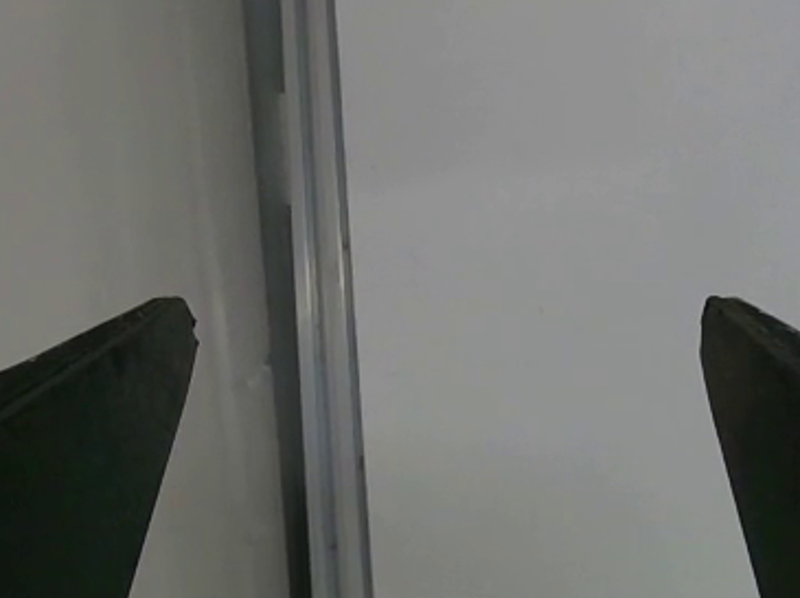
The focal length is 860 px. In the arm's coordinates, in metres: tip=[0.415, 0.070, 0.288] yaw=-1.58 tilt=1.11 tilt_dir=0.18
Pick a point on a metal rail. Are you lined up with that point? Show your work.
Metal rail: pixel (294, 123)
Going straight down, the gripper lands at: (667, 356)
Offset right in the picture ≈ -0.223 m
Offset up in the picture ≈ 0.146 m
Picture right, in the arm's axes = (cos(yaw), sin(yaw)) = (cos(-1.58), sin(-1.58)) = (-0.009, -1.000)
Picture up, in the arm's axes = (-sin(yaw), cos(yaw)) = (1.000, -0.009)
Move = offset right * picture right + offset up * picture up = -0.223 * (-0.009, -1.000) + 0.146 * (1.000, -0.009) = (0.148, 0.222) m
New position = tip + move = (0.415, 0.070) + (0.148, 0.222) = (0.563, 0.292) m
Distance to move = sqrt(0.148^2 + 0.222^2) = 0.267 m
Lined up (within 0.02 m)? 0.267 >= 0.02, so no
